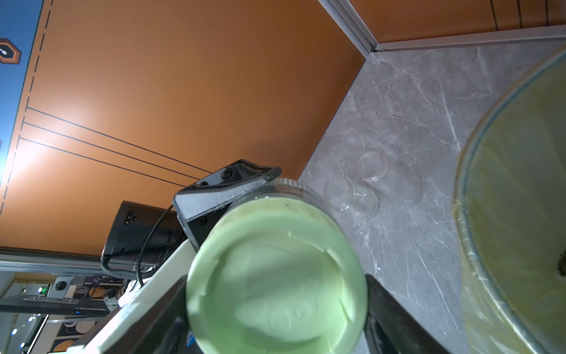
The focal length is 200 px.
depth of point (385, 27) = 61.2 centimeters
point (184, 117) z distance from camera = 57.8 centimeters
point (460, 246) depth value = 16.2 centimeters
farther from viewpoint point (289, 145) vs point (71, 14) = point (289, 145)
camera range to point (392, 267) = 43.7 centimeters
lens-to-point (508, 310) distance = 13.2 centimeters
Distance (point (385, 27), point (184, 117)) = 66.4 centimeters
